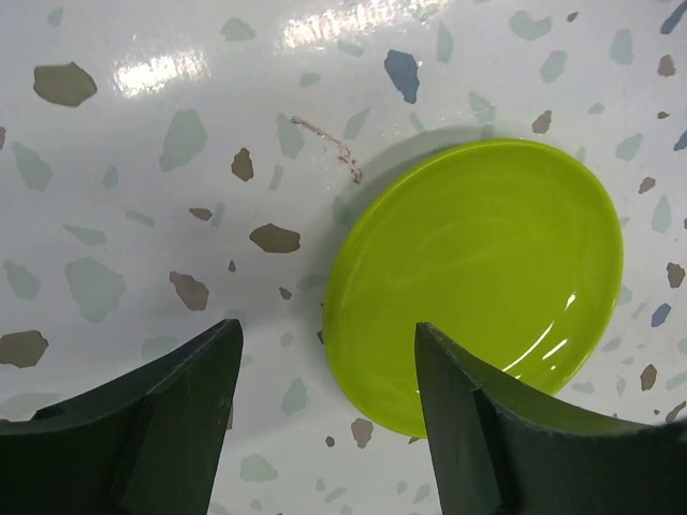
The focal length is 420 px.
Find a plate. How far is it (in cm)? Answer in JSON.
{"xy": [478, 275], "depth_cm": 20.4}
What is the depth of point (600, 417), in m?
0.070
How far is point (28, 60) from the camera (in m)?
0.138
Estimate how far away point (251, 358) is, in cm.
19.6
